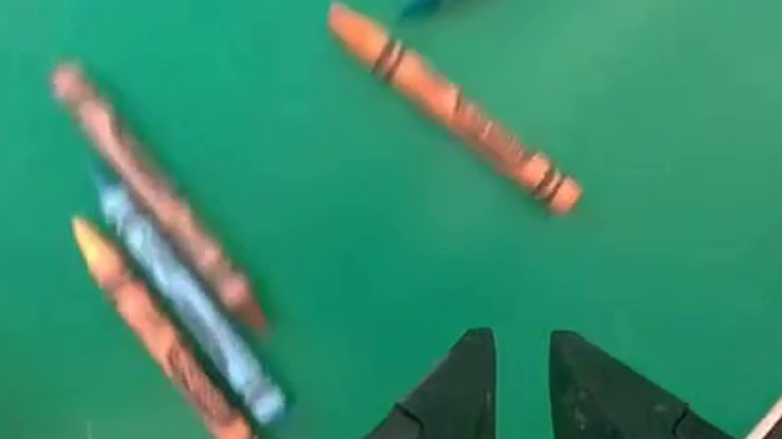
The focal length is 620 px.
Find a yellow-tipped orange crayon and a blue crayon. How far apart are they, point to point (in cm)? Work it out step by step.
Yellow-tipped orange crayon: at (141, 310), depth ≈ 17.6 cm
Blue crayon: at (228, 350), depth ≈ 17.8 cm
Gap in the image plane ≈ 2.7 cm
Depth gap = 17.8 - 17.6 = 0.2 cm
Total distance = sqrt(gap in the image plane^2 + depth gap^2) = sqrt(2.7^2 + 0.2^2) = 2.7 cm
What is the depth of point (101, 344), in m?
0.179
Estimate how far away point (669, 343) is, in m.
0.207
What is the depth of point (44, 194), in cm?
17.4
